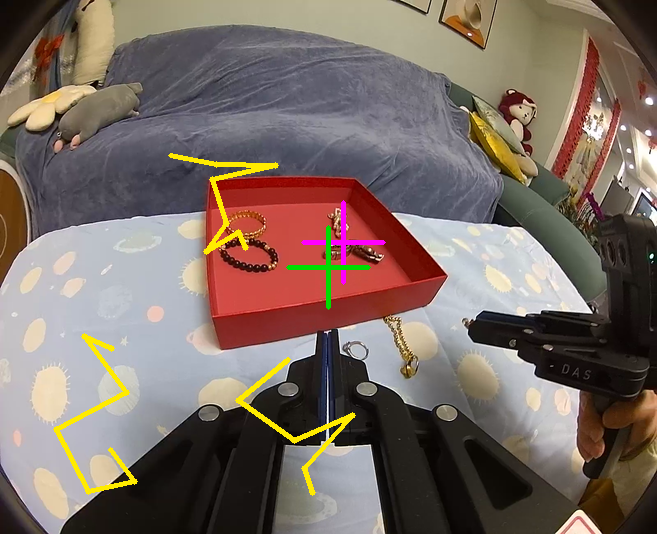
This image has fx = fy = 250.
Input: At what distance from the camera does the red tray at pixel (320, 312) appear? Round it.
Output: Its depth is about 8 inches.
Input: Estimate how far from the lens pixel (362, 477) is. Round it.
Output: Somewhere near 6 inches.
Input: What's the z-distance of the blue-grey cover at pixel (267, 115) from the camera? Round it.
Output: The camera is 32 inches from the blue-grey cover at pixel (267, 115).
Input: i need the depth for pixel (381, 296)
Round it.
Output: That's 9 inches.
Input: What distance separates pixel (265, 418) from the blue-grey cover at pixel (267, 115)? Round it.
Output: approx 41 inches
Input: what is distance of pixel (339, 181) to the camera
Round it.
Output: The depth is 16 inches.
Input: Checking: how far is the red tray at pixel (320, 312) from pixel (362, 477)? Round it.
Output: Roughly 6 inches in a straight line.
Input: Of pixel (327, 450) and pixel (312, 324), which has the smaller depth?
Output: The nearer one is pixel (327, 450).
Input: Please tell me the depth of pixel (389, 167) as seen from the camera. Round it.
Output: Roughly 34 inches from the viewpoint.
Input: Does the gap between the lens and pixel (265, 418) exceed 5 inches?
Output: No
